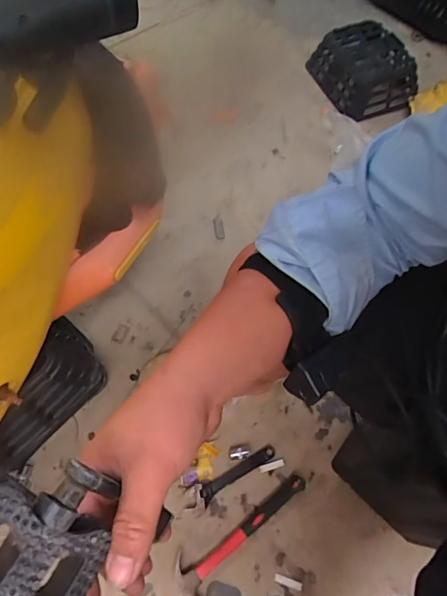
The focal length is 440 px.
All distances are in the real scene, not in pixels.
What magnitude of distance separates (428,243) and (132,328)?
76.9 cm

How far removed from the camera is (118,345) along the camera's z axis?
996 millimetres

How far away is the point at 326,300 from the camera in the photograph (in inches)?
13.50

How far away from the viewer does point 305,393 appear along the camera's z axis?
1.119 ft

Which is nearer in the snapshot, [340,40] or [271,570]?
[271,570]

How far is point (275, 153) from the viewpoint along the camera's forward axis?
4.585 feet

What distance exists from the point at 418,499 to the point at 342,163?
3.451ft

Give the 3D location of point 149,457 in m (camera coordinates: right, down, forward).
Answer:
(-0.043, 0.092, 0.255)

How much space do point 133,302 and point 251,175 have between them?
1.957 feet

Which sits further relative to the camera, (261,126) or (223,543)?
(261,126)

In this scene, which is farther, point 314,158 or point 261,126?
point 261,126

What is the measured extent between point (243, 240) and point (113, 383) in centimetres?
49.8

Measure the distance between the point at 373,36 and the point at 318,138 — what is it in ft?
1.603

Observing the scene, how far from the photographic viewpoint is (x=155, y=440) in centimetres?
25.8

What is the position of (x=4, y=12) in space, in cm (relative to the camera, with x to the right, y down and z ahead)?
(-17.5, -22.8, 35.3)

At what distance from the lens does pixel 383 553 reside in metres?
0.793

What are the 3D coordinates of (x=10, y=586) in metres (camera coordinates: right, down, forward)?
(-0.104, 0.141, 0.217)

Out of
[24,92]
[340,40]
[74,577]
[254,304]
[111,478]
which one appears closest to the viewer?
[74,577]

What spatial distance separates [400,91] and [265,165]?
0.572 m

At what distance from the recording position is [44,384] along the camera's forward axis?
29.13 inches

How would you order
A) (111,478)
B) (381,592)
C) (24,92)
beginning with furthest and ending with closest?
(381,592) > (24,92) > (111,478)

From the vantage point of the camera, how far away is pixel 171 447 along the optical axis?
0.263 meters

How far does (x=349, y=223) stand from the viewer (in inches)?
12.98
